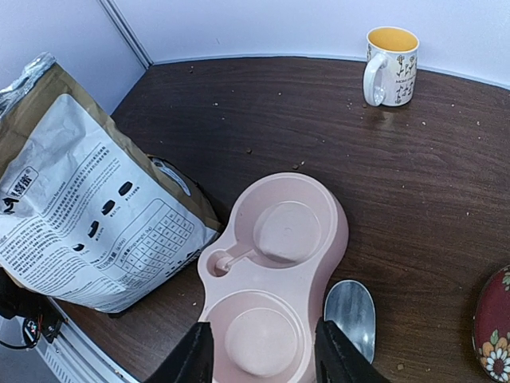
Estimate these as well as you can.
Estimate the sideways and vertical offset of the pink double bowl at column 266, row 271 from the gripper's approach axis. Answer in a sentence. The in-plane displacement from the gripper axis to the pink double bowl at column 266, row 271 amounts to 7 millimetres right and 118 millimetres down.
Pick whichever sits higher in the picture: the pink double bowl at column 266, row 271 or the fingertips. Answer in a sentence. In the picture, the pink double bowl at column 266, row 271 appears higher than the fingertips.
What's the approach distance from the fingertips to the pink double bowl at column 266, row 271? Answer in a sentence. In the gripper's forward direction, the gap from the tips to the pink double bowl at column 266, row 271 measures 173 millimetres.
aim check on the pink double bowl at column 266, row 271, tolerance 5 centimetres nope
